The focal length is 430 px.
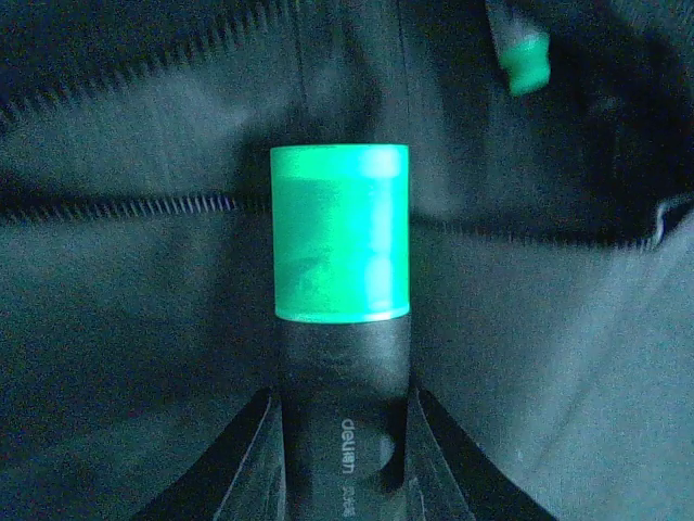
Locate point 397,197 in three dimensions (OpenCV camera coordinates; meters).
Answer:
(0.010, -0.012, 0.078)

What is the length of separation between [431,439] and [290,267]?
0.04 metres

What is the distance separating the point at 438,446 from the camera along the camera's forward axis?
0.07 metres

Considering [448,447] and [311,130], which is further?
[311,130]

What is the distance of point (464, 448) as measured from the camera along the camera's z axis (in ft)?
0.22

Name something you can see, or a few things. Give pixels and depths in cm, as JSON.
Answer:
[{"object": "black marker", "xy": [345, 375], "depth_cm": 7.8}]

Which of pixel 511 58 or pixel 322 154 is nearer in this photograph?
pixel 322 154

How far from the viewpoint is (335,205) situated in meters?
0.07

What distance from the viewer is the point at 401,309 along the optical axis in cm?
8.1

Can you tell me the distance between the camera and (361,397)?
8.0cm

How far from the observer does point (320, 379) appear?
0.08m

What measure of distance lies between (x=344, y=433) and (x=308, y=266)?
3.3 cm

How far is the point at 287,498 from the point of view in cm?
9.2

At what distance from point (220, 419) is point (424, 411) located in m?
0.06

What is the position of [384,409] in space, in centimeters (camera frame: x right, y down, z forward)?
(0.8, 2.8, 8.1)

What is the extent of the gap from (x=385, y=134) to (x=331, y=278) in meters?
0.05

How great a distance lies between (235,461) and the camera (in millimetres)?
65
